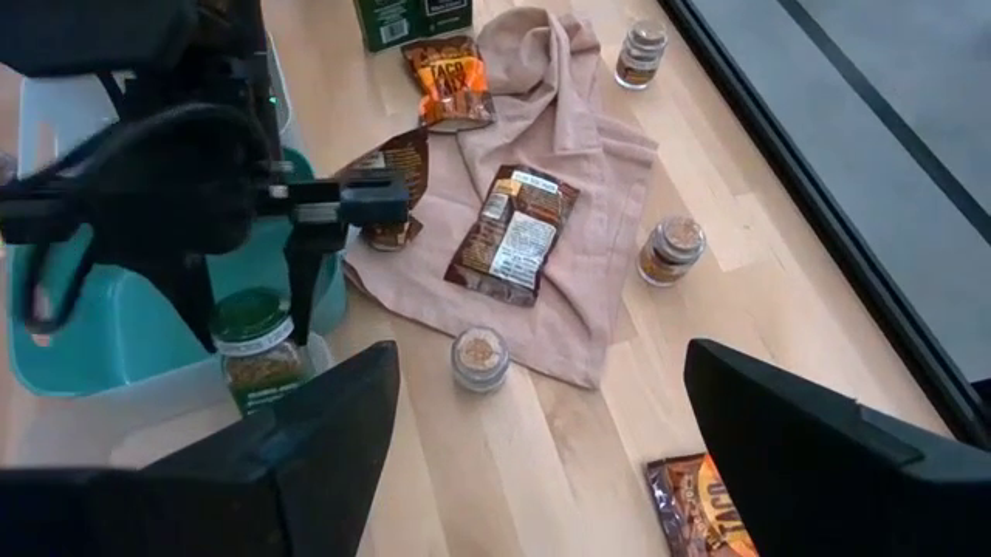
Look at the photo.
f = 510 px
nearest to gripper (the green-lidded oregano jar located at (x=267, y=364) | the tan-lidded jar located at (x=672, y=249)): The green-lidded oregano jar.
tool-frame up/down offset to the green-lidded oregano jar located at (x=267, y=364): Down 88 mm.
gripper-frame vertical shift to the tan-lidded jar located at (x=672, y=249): Down 59 mm.
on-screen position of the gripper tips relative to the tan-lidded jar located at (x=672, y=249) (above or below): Below.
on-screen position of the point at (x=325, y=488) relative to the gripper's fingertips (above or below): Below.
